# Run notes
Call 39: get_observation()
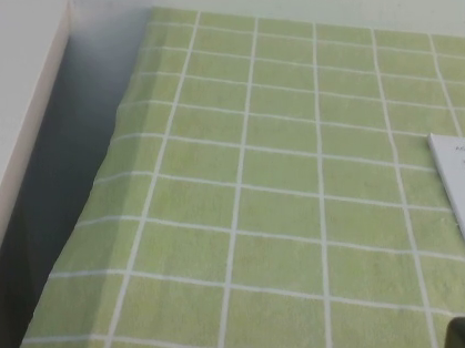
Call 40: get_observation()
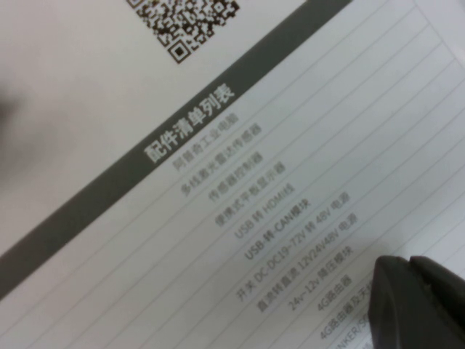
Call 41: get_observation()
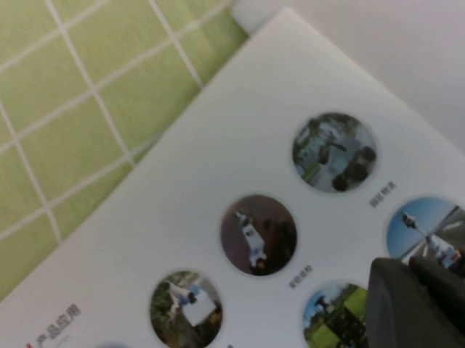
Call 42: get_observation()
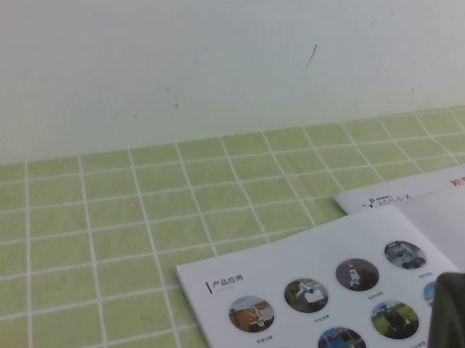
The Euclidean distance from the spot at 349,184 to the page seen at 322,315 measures 18.3 centimetres.
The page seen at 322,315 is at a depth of 44.6 centimetres.
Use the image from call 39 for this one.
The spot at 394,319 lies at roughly 32.1 centimetres from the camera.
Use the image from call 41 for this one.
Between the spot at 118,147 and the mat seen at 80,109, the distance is 3.2 centimetres.
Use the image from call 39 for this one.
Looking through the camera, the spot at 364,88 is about 50.5 centimetres away.
